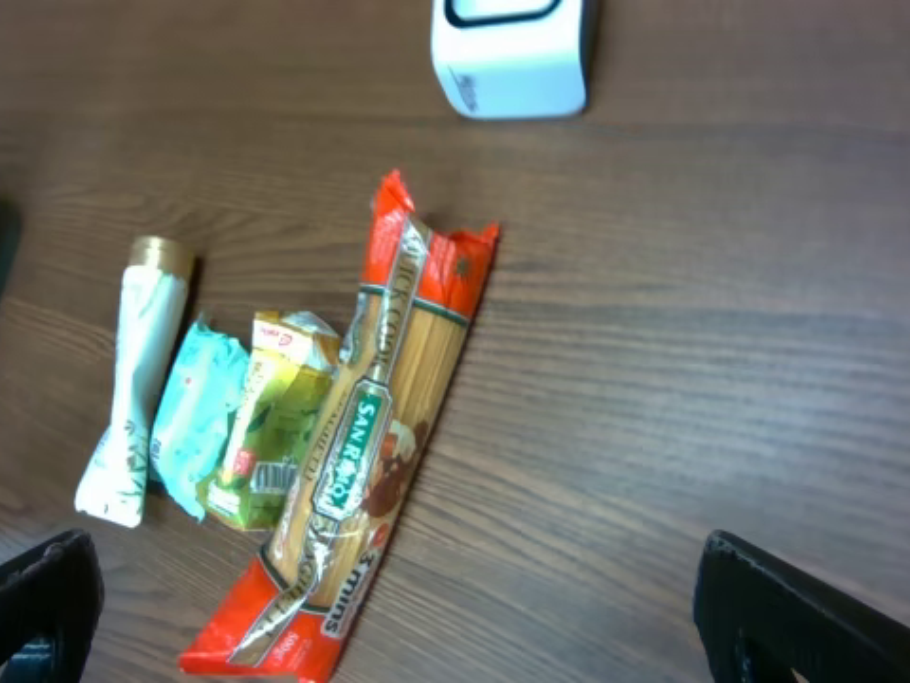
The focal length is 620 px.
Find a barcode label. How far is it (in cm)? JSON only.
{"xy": [272, 473], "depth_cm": 38.3}
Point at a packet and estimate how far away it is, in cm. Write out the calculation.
Pixel: (292, 361)
Endpoints: (236, 528), (305, 311)
Span in pixels = √((305 - 236)² + (528 - 311)²) = 228 px
True span ≈ 13.8 cm
Distance = focal length × true span / span in pixels = 620 × 13.8 / 228 = 37.5 cm
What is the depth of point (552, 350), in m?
0.356
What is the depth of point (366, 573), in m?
0.354
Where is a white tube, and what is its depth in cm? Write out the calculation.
Pixel: (154, 277)
Endpoints: (106, 518), (162, 239)
Span in pixels = √((162 - 106)² + (518 - 239)²) = 285 px
True span ≈ 21.0 cm
Distance = focal length × true span / span in pixels = 620 × 21.0 / 285 = 45.7 cm
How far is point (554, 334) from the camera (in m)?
0.358
